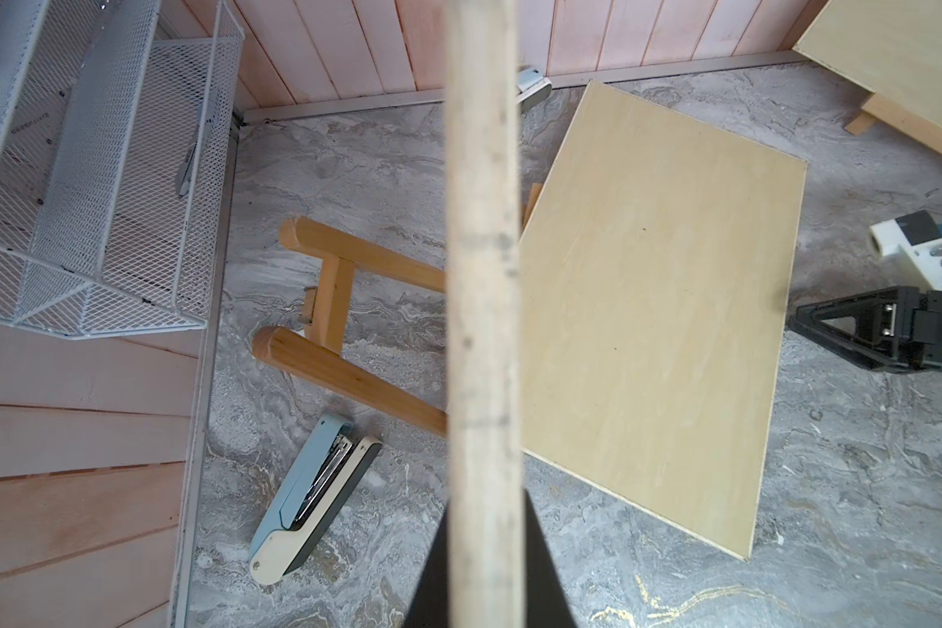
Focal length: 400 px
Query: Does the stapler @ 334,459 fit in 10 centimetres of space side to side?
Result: Yes
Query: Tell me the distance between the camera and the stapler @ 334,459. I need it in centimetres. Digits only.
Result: 41.2
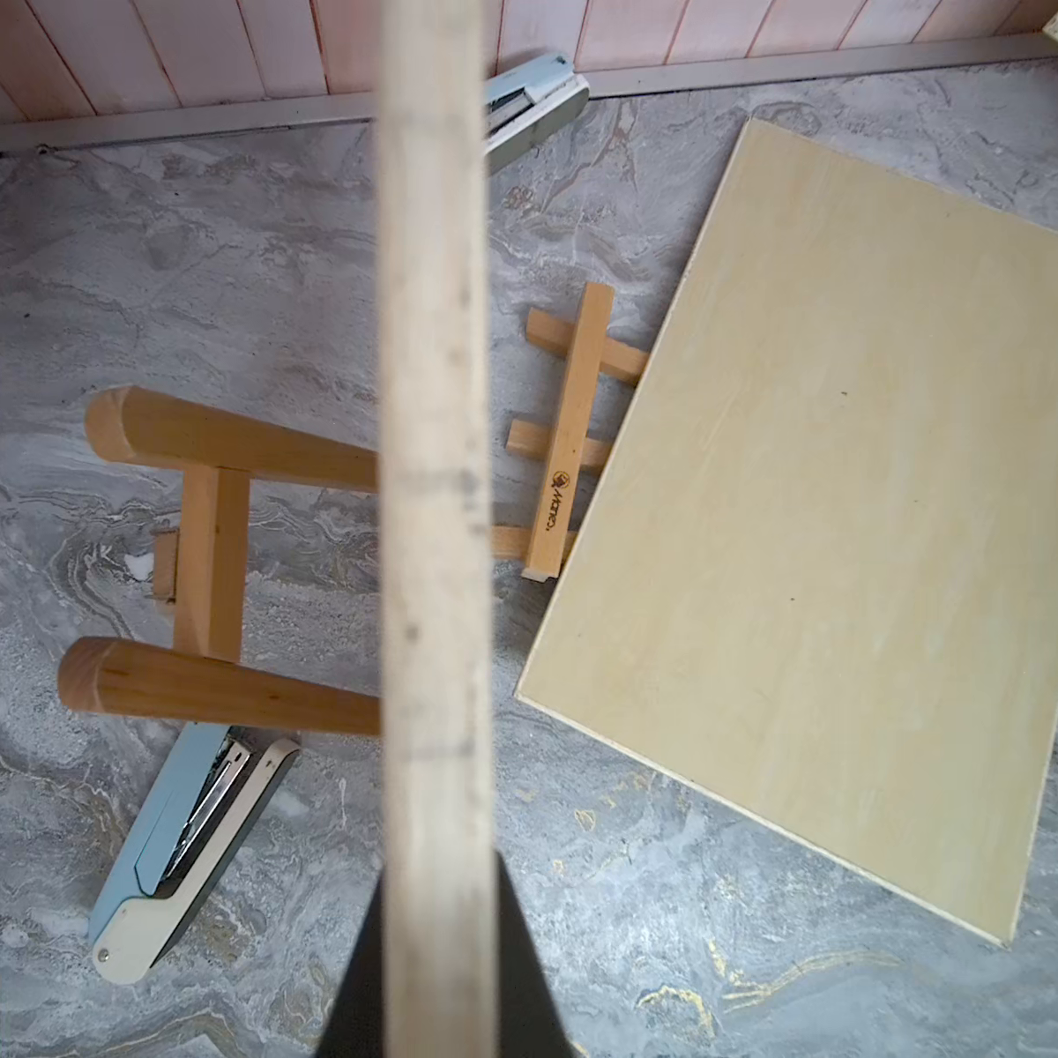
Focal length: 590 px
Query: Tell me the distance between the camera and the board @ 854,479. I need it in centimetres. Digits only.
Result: 35.8
